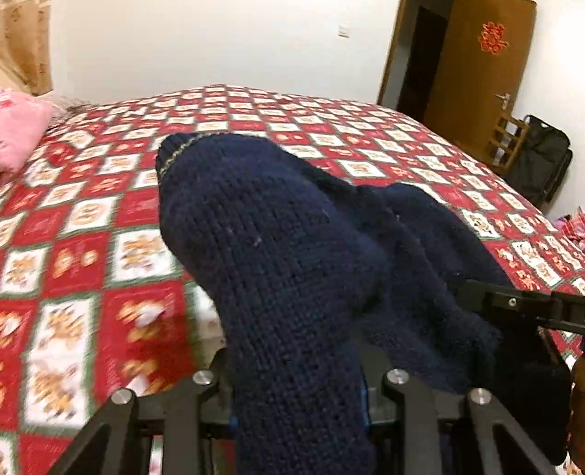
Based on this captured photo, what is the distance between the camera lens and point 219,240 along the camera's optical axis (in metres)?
0.092

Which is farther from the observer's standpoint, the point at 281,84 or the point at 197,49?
the point at 281,84

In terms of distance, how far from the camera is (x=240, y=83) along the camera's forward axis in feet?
5.716

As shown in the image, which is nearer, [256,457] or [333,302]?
[256,457]

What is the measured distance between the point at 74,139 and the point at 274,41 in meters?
1.603

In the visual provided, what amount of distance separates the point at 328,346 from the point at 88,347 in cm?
24.1

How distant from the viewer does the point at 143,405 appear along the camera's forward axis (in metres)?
0.064

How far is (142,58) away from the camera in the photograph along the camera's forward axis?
1.329 metres

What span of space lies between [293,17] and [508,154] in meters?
1.965

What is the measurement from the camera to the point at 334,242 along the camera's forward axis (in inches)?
3.93

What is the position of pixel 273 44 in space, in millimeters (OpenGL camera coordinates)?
(-146, 1363, -1638)

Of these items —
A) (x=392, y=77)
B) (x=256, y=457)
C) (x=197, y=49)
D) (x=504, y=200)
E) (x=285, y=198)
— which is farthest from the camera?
(x=392, y=77)

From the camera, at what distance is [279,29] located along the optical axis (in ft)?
5.159

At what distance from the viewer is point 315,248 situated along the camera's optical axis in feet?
0.308

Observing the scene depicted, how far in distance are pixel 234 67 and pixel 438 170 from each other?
161.4 cm

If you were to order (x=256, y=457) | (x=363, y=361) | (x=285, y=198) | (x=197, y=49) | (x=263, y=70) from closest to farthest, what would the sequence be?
(x=256, y=457) → (x=363, y=361) → (x=285, y=198) → (x=197, y=49) → (x=263, y=70)

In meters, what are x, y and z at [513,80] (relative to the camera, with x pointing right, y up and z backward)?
(1.803, 1.353, -1.505)

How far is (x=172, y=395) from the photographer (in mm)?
65

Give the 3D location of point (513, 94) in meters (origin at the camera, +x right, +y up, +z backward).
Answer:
(1.821, 1.241, -1.567)

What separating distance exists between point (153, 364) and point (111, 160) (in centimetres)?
46.5

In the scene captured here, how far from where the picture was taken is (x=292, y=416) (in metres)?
0.062

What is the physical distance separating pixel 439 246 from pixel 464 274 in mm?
25

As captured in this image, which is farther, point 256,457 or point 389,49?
point 389,49
